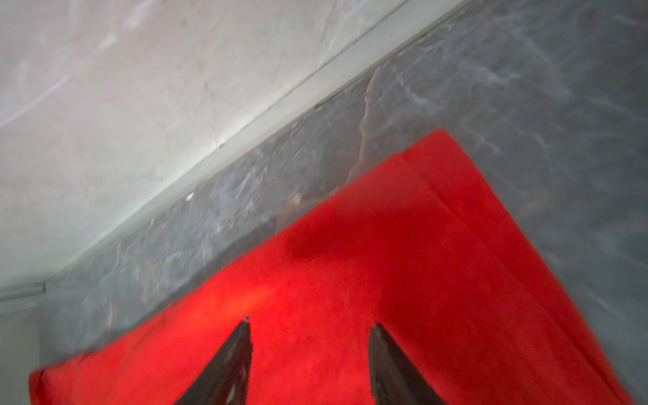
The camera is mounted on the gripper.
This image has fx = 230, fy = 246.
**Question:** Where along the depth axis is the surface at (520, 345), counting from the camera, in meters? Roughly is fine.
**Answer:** Roughly 0.08 meters from the viewpoint.

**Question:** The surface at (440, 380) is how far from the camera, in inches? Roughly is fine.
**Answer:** Depth: 4 inches.

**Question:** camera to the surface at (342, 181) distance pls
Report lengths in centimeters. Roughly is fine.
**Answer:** Maybe 12 centimeters.

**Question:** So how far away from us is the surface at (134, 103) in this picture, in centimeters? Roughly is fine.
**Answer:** The surface at (134, 103) sits about 14 centimeters away.

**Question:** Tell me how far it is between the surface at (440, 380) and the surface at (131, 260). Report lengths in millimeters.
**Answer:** Somewhere around 282 millimeters.

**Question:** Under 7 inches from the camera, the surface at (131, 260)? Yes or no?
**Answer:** No.

